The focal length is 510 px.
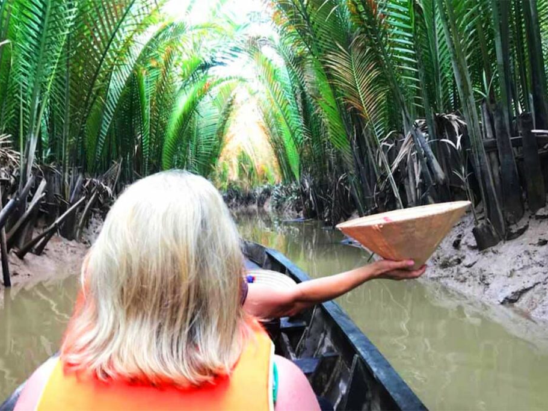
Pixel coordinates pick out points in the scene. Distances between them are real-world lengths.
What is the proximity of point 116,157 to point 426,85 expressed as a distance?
634cm

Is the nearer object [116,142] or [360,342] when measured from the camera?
[360,342]

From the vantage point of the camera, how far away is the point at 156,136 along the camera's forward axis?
10.7 meters

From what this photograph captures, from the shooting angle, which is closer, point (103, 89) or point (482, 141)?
point (482, 141)

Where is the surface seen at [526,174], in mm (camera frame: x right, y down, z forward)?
(2008, -244, 4085)

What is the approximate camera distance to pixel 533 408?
2158mm

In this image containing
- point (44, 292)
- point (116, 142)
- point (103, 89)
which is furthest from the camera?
point (116, 142)

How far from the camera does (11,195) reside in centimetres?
564

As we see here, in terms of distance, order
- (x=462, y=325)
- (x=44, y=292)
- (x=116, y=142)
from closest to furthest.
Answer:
(x=462, y=325) → (x=44, y=292) → (x=116, y=142)

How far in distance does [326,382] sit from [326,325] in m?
0.36

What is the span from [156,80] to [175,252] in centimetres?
998

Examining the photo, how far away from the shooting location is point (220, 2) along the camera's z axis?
10705 millimetres

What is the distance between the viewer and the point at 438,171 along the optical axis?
491 centimetres

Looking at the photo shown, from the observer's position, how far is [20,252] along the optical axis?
5470 mm

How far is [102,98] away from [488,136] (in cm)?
527

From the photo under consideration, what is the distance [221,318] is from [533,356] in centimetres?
246

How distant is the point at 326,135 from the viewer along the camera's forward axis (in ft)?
32.6

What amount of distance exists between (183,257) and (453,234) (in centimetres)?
492

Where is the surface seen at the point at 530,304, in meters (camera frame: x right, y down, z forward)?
(1.73, 0.67, 3.47)

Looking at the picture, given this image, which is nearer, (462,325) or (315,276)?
(462,325)

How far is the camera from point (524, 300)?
356cm

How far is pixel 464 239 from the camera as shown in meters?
4.88

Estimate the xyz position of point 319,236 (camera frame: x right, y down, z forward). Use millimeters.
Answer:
(873, 597, 9794)
